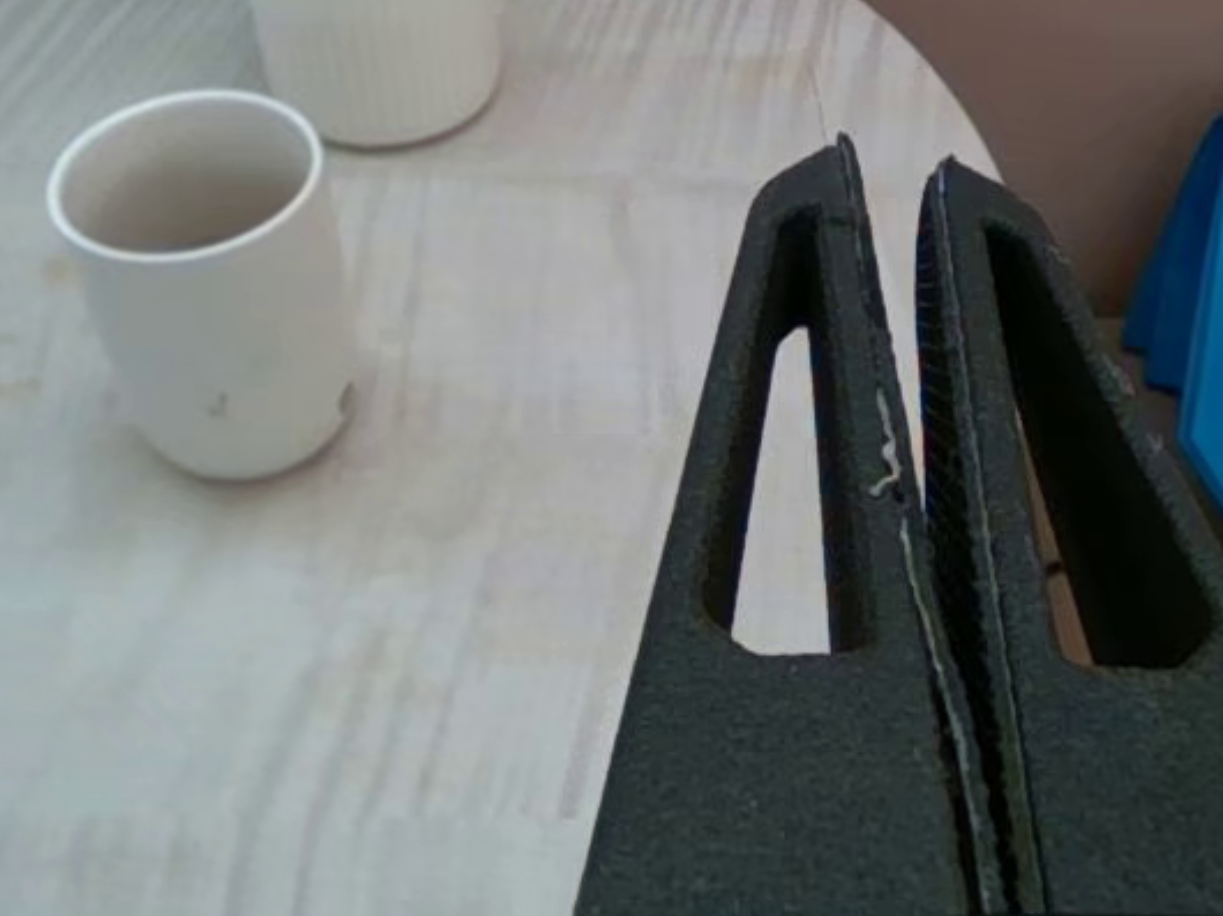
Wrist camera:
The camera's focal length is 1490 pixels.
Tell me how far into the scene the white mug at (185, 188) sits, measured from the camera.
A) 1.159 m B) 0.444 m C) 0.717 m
B
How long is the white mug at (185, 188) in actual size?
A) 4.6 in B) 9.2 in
A
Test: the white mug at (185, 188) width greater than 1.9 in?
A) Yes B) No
A
